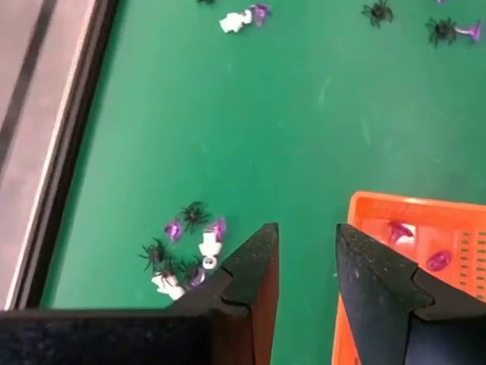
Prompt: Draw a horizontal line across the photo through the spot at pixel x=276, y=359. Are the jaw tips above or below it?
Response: Above

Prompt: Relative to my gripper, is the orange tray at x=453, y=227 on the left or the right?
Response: right

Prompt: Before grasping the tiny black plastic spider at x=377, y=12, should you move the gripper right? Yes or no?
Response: Yes

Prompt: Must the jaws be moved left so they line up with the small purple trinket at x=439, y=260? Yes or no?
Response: No

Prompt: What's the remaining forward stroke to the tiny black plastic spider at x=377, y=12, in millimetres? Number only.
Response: 310

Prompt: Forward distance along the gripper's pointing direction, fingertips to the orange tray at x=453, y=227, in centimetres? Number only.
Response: 18

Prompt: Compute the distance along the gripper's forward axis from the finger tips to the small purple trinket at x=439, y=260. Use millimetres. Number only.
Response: 168

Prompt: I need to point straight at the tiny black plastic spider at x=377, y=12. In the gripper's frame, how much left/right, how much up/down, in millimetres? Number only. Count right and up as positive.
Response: (98, 99)

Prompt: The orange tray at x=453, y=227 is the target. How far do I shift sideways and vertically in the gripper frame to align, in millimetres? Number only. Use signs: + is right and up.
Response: (148, -90)

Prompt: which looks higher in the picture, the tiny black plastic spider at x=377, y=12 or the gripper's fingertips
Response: The tiny black plastic spider at x=377, y=12

